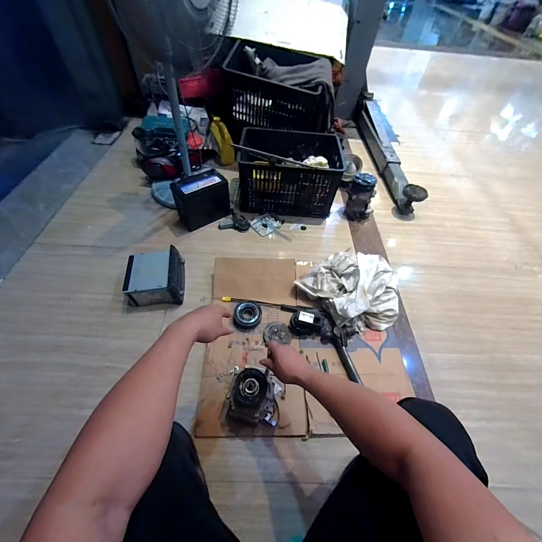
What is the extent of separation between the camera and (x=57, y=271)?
3.483 ft

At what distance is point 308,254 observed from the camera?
120.5cm

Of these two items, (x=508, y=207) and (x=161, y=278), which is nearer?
(x=161, y=278)

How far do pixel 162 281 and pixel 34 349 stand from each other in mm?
461

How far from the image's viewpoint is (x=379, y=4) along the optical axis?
1598 mm

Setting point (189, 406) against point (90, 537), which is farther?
point (189, 406)

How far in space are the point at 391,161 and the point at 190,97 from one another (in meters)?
1.416

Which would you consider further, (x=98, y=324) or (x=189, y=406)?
(x=98, y=324)

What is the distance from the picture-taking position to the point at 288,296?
40.46 inches

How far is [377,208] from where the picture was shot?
4.722 feet

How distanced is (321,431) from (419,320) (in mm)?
601

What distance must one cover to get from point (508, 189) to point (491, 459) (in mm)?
1660

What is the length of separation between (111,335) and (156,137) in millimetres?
1133

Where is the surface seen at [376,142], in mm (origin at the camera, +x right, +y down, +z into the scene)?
(729, -890, 1746)

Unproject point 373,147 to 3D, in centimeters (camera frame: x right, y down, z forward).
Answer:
(72.1, -87.6, 178.4)

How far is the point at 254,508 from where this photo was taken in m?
0.645

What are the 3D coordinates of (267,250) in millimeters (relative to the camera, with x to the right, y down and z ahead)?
(-15, -100, 1207)

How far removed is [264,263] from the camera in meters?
1.070

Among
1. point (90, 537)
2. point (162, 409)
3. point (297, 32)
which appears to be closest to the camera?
point (90, 537)

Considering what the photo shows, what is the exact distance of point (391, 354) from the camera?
0.908 metres

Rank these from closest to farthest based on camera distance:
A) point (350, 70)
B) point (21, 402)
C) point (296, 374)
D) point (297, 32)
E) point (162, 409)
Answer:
point (162, 409) < point (296, 374) < point (21, 402) < point (297, 32) < point (350, 70)

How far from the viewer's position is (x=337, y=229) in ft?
4.365

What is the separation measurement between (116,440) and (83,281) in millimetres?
992
